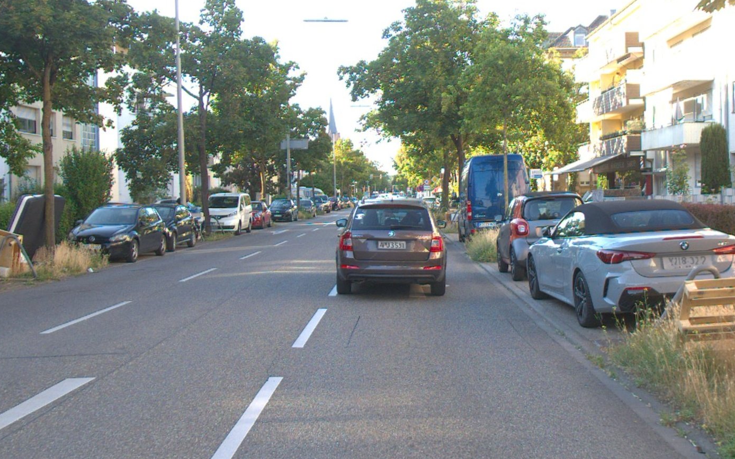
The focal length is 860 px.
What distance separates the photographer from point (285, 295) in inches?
527

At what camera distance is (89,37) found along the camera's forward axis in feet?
59.3

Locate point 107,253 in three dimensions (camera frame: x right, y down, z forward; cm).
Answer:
(-671, 57, 2253)

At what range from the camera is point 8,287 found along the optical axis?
17325 millimetres

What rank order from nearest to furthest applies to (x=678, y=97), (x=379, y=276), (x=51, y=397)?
1. (x=51, y=397)
2. (x=379, y=276)
3. (x=678, y=97)

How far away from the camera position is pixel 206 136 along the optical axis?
38.4 meters

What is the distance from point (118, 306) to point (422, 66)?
1035 inches

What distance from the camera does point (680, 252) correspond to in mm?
9068

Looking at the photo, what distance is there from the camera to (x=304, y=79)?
5073 cm

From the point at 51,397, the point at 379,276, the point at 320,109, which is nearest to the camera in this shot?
the point at 51,397

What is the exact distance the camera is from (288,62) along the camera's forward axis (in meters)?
49.5

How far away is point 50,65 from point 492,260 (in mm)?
11182

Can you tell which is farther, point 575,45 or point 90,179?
point 575,45

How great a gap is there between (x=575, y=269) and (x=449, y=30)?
26729 millimetres

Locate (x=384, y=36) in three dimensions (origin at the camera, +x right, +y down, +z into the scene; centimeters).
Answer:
(77, -863, 3987)

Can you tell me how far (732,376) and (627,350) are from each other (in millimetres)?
1531

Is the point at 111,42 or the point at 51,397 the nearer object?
the point at 51,397

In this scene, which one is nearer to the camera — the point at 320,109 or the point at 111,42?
the point at 111,42

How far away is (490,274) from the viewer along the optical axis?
17.3 meters

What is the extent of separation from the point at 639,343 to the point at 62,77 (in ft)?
60.4

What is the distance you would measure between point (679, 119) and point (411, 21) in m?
13.0

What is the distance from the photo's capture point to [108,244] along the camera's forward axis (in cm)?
2275

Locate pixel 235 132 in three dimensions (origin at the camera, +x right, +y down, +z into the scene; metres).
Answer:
(-5.19, -3.65, 33.95)
